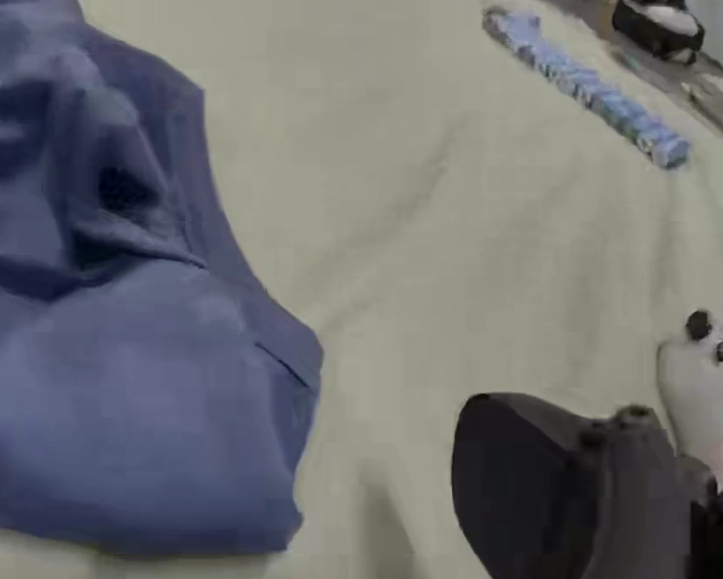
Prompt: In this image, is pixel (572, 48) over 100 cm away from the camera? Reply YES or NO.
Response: NO.

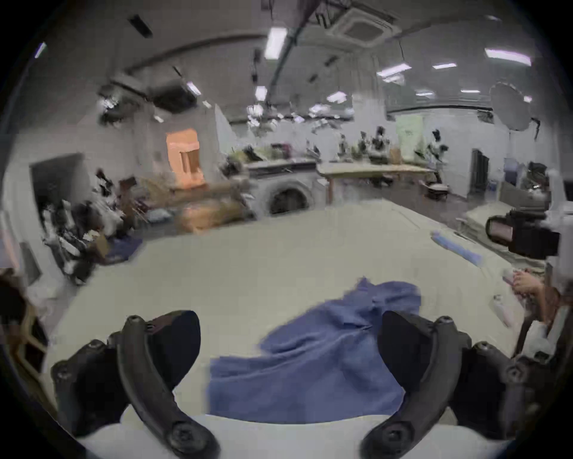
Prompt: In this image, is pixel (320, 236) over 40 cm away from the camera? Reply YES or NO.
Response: YES.

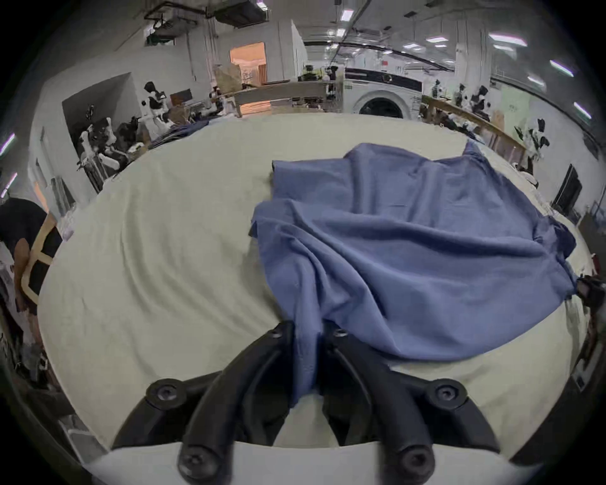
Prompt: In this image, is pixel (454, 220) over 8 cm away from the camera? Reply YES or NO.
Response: YES.

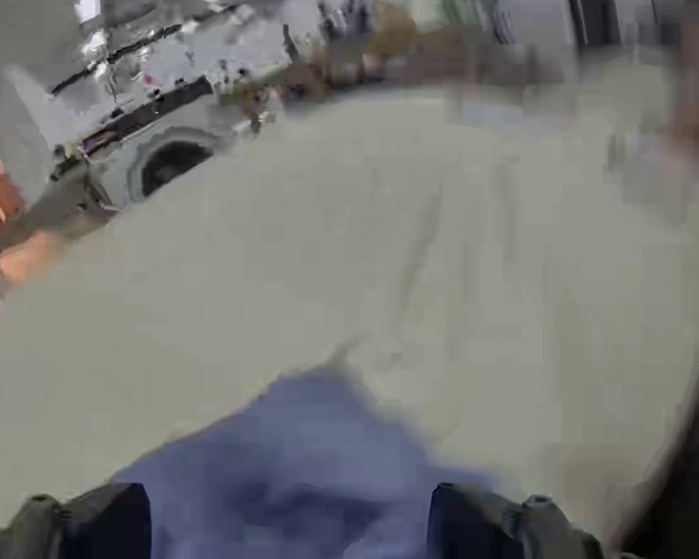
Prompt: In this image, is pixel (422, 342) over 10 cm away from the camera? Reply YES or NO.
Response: YES.

